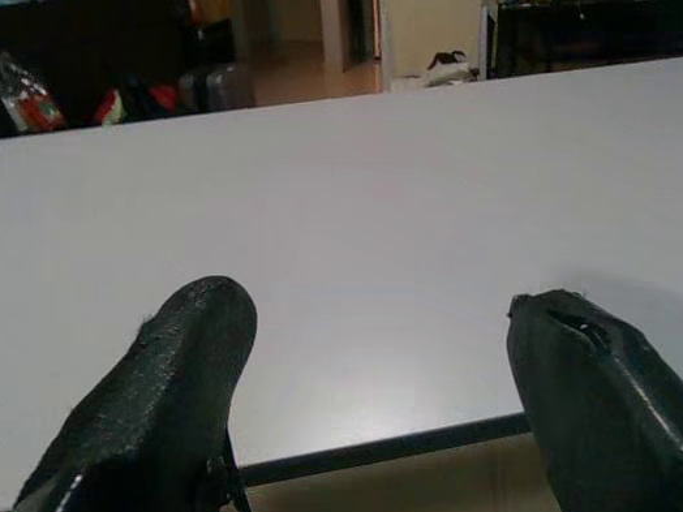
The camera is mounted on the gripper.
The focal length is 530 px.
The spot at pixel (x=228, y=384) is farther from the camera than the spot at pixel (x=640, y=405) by 2cm.
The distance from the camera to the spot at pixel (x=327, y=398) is 28cm.
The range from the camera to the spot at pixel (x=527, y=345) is 10cm.
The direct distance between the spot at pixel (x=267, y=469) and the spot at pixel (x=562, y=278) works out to 23cm.
